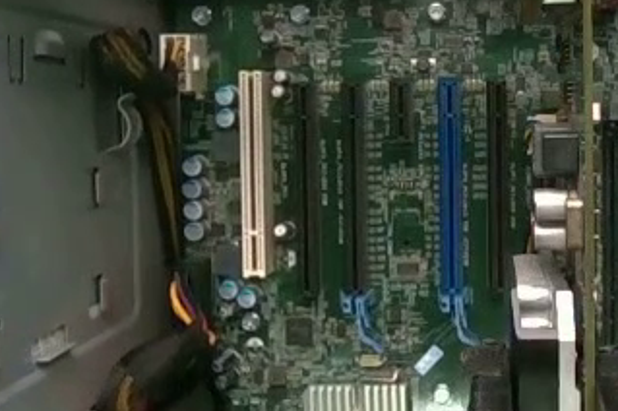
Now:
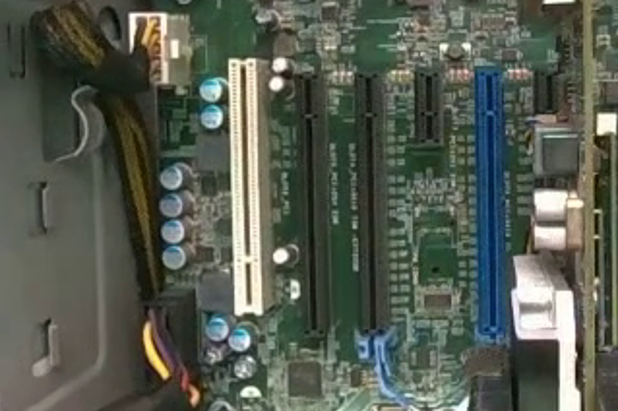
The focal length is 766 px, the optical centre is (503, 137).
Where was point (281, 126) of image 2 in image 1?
[281, 126]
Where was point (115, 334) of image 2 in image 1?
[147, 290]
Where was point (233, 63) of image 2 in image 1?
[242, 74]
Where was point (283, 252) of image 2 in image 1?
[282, 228]
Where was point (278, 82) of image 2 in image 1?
[278, 89]
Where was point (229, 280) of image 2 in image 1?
[238, 250]
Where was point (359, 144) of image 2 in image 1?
[344, 140]
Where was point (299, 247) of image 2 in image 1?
[295, 223]
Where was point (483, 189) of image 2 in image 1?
[445, 177]
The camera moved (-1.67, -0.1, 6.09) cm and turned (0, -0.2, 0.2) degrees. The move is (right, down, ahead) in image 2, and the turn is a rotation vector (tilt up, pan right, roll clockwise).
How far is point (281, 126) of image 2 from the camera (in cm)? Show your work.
In image 1: (281, 126)
Lens distortion: small
Without the rotation = (281, 126) rotated by (0, 0.2, -0.2) degrees = (284, 127)
Parallax in x = 284 − 281 = 3 px, too small to triangulate
Estimated depth ≈ 26.3 cm
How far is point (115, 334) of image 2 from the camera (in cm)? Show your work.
In image 1: (147, 290)
Lens distortion: small
Without the rotation = (147, 290) rotated by (0, 0.2, -0.2) degrees = (151, 291)
Parallax in y = 291 − 334 = -43 px
Pixels from centre = 291 − 137 = 154 px
Depth = (focal length × move down − pixels from centre × move ahead) ÷ parallax = (766 × (-0.1) − 154 × 6.09) ÷ (-43) = (-76.6 − 937.86) ÷ (-43) = -1014.46 ÷ (-43) = 23.6 cm
